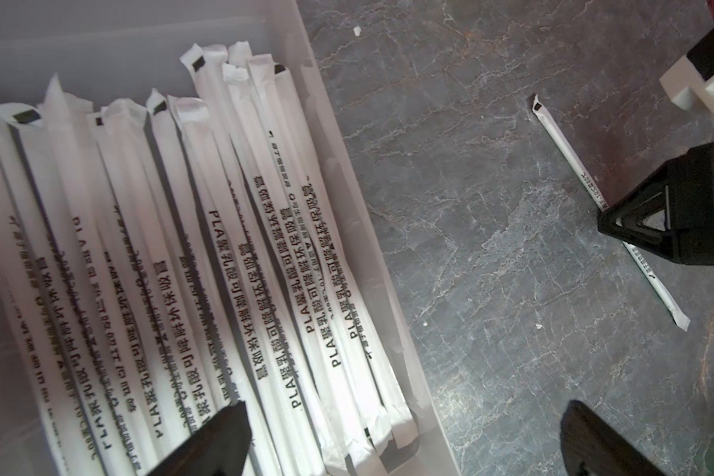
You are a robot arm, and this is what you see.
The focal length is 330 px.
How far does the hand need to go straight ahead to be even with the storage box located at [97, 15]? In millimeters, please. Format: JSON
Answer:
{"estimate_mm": 144}
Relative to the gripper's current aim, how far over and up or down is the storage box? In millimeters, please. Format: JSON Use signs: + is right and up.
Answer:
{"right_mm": -164, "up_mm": 107}
